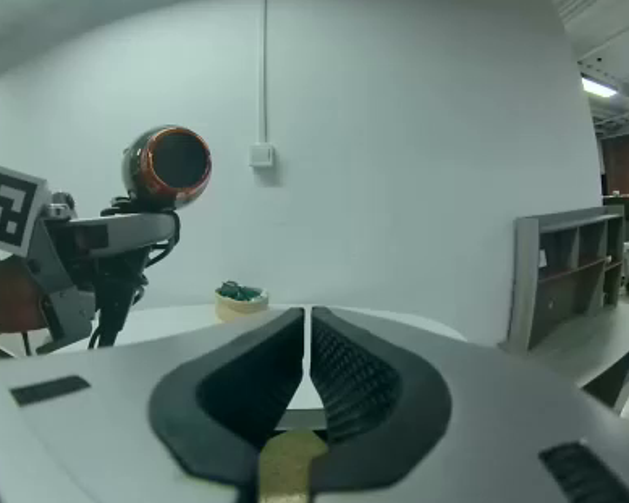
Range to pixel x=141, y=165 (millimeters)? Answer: about 168 mm
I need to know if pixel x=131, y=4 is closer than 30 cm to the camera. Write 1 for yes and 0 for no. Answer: 0
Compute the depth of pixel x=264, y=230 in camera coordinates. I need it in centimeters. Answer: about 93.0 cm
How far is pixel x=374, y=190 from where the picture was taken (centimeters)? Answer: about 90.9 cm
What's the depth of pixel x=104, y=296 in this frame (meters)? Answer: about 0.200 m
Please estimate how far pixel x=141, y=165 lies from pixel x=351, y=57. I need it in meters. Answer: about 1.015 m
